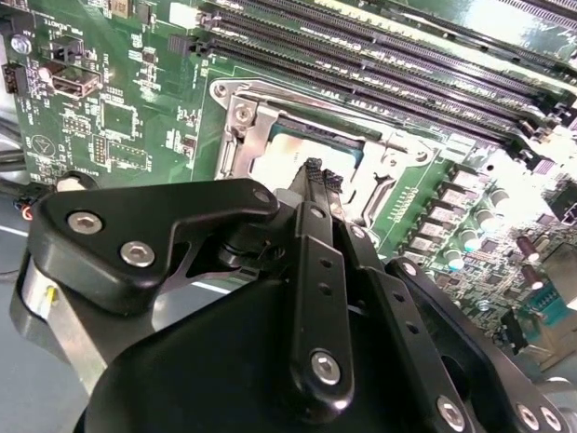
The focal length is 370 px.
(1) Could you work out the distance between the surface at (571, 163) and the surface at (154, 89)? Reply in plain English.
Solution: Straight line: 7.4 in.
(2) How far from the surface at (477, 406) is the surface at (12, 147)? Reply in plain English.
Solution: It comes to 9.8 in.
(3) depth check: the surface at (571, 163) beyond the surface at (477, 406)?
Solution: Yes
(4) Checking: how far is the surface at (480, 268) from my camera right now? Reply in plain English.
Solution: It's roughly 8.1 in from the lens.
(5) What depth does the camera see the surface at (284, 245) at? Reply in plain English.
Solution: Depth: 4.3 in.
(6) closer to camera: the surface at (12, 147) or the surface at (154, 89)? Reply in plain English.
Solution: It looks like the surface at (154, 89) is nearer.
